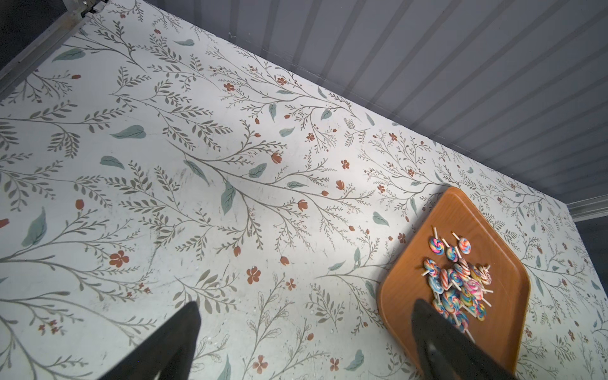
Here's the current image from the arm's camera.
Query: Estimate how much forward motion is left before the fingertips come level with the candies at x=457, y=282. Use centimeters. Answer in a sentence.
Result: The gripper's remaining advance to be level with the candies at x=457, y=282 is 17 cm.
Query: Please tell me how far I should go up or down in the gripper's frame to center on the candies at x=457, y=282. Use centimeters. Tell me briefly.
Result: Shift 18 cm down.
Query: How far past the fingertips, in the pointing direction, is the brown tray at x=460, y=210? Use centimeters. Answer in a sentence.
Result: The gripper's remaining advance to be level with the brown tray at x=460, y=210 is 29 cm.
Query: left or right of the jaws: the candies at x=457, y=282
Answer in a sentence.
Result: To center on the candies at x=457, y=282, the arm must translate right.
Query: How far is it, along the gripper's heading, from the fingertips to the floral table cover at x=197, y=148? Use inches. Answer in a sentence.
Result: The floral table cover at x=197, y=148 lies ahead of the gripper tips, along the gripper axis, by 8 in.
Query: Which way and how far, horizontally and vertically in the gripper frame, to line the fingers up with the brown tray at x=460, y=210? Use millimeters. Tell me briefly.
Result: You'd move 304 mm to the right and 133 mm down.
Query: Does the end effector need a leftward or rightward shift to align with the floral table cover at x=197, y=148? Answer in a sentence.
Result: Relative to the end effector, the floral table cover at x=197, y=148 falls on the left.
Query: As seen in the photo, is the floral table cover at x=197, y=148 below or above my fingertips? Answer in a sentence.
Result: The floral table cover at x=197, y=148 appears above the fingertips in the photo.
